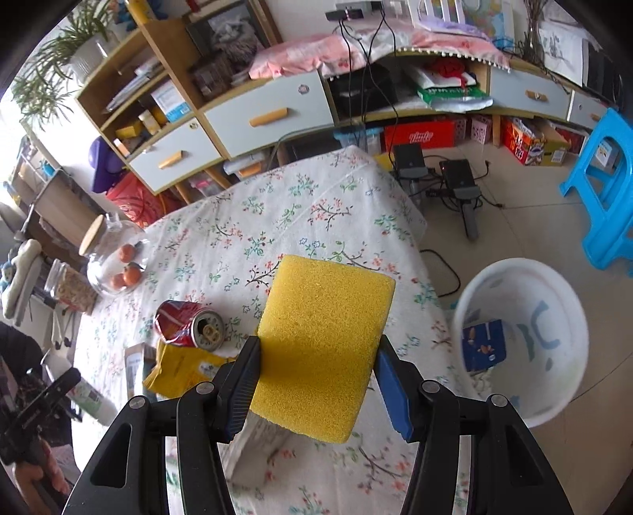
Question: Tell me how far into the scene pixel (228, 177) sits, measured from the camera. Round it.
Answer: It's about 33 inches away.

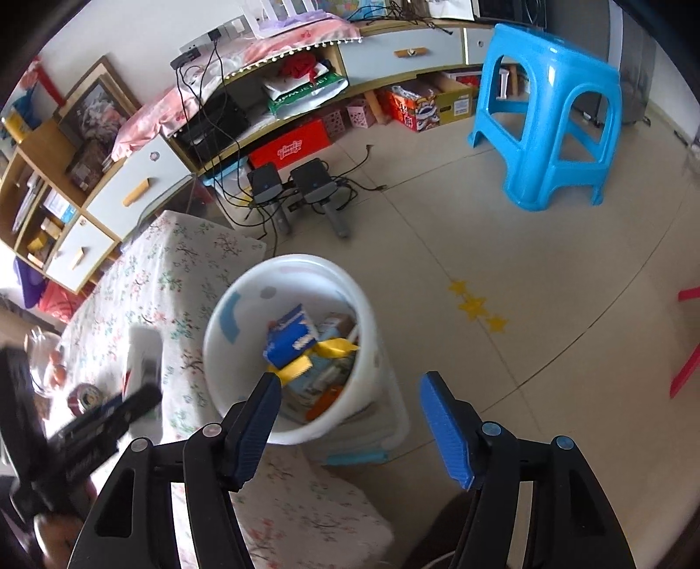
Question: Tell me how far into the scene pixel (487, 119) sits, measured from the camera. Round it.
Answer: It's about 22 inches away.

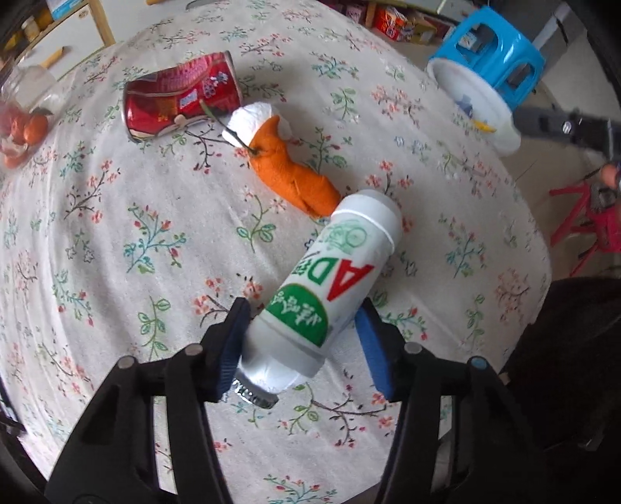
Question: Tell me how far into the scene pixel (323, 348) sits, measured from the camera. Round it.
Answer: It's about 4 inches away.

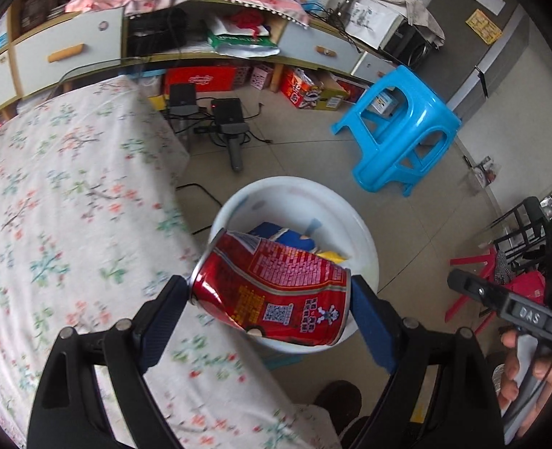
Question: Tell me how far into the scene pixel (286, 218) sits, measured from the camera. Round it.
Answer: It's about 12 inches away.

